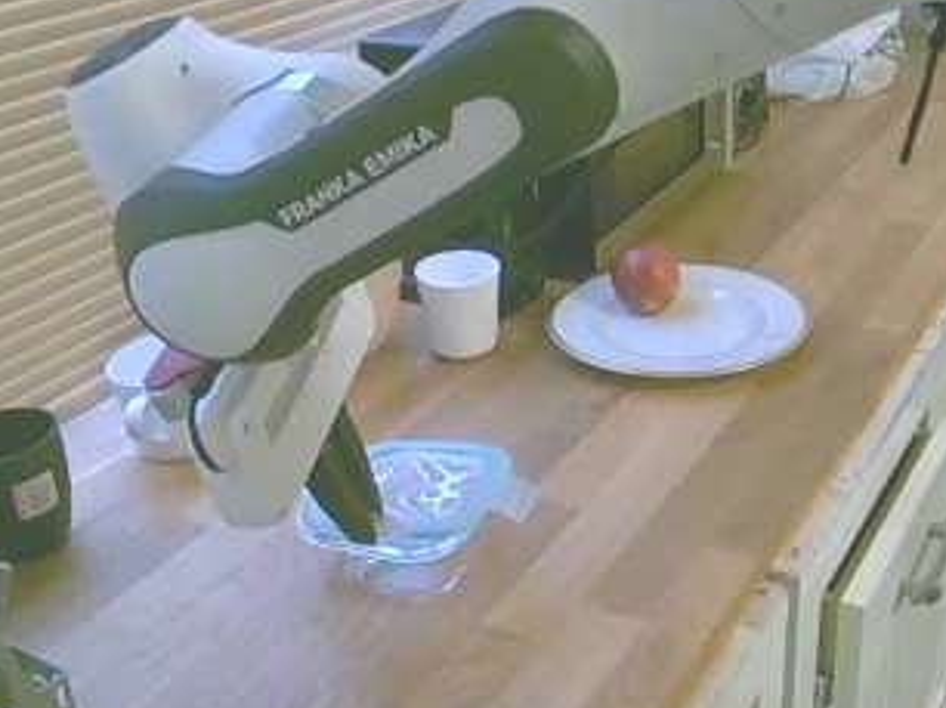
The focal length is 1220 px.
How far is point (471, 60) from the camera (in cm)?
45.0
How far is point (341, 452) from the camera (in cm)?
77.1
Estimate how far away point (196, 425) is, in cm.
64.3
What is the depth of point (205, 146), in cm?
56.1
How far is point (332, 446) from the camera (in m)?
0.76
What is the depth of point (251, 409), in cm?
66.6
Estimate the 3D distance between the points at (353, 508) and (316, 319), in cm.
27.9
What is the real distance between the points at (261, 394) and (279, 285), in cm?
16.8
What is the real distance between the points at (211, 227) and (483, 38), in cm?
14.7
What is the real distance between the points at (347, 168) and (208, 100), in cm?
15.9
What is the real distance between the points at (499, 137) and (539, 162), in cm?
1.8
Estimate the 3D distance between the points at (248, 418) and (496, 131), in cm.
27.2
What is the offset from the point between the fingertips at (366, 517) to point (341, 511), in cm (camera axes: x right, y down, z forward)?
-1.4, -0.6, -1.7
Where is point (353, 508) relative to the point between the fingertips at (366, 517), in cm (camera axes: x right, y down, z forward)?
-0.5, -0.9, -2.3
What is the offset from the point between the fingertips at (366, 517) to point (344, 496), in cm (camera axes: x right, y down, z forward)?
-1.0, -1.8, -3.2
